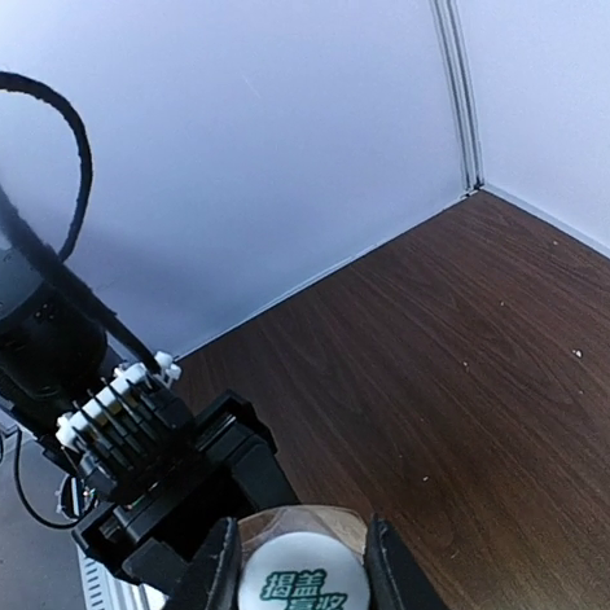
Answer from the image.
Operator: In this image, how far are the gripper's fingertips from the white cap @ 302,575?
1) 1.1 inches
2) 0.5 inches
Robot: 2
